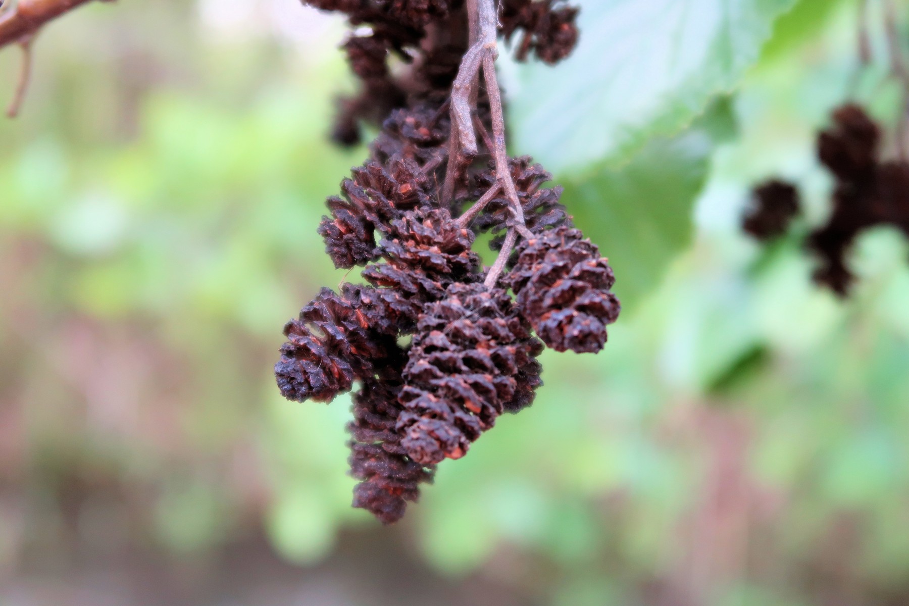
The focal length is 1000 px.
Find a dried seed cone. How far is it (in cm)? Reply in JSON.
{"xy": [464, 370], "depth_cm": 8.8}
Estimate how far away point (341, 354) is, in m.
0.10
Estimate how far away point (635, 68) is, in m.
0.14
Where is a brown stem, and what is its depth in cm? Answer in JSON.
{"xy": [501, 136], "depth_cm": 9.6}
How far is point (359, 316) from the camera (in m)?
0.10
